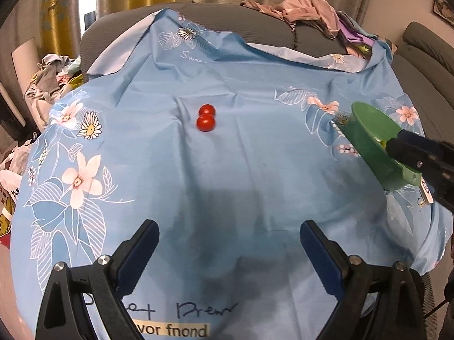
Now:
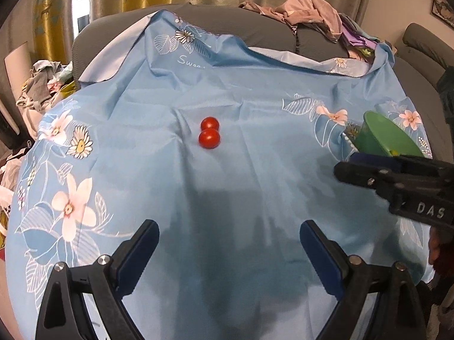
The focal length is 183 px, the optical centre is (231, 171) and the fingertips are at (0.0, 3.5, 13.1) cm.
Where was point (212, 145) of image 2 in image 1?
[208, 128]
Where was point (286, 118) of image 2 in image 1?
[278, 107]
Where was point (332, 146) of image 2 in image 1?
[321, 133]
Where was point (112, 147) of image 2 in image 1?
[119, 129]
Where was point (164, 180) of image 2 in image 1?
[164, 157]
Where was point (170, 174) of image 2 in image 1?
[170, 151]
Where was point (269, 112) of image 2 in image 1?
[262, 102]
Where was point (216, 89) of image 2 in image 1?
[214, 81]
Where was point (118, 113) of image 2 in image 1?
[124, 101]
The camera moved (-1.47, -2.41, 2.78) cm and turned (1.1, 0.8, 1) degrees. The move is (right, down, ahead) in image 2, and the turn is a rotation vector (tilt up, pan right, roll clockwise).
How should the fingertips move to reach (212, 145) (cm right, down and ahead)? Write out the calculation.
Same point in image 1: (208, 128)
Lens distortion: small
Without the rotation = (208, 128) rotated by (-1.1, -0.8, -1) degrees = (205, 132)
Parallax in y = 132 - 145 = -13 px
Pixels from centre = 132 - 171 = -39 px
Depth = (focal length · move down - pixels from centre · move ahead) / parallax = (183 · (-2.41) - (-39) · 2.78) / (-13) = (-441.03 - (-108.42)) / (-13) = -332.61 / (-13) = 25.6 cm
Right of the camera ≈ -2.8 cm
Down from the camera ≈ -3.7 cm
From the fingertips = (right, down, depth) - fingertips = (-2.8, -3.7, 25.6) - (0.0, 3.5, 13.1) = (-2.8, -7.2, 12.5) cm
Between the fingers? no
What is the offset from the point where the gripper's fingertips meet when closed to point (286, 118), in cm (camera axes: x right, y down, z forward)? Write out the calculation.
Same point in image 1: (278, 107)
Lens distortion: small
Without the rotation = (278, 107) rotated by (-1.1, -0.8, -1) degrees = (274, 110)
Parallax in x = 274 - 286 = -12 px
Pixels from centre = 274 - 231 = 43 px
Depth = (focal length · move right - pixels from centre · move ahead) / parallax = (183 · (-1.47) - 43 · 2.78) / (-12) = (-269.01 - 119.54) / (-12) = -388.55 / (-12) = 32.4 cm
Right of the camera ≈ 10.2 cm
Down from the camera ≈ -10.0 cm
From the fingertips = (right, down, depth) - fingertips = (10.2, -10.0, 32.4) - (0.0, 3.5, 13.1) = (10.2, -13.5, 19.3) cm
Between the fingers? no
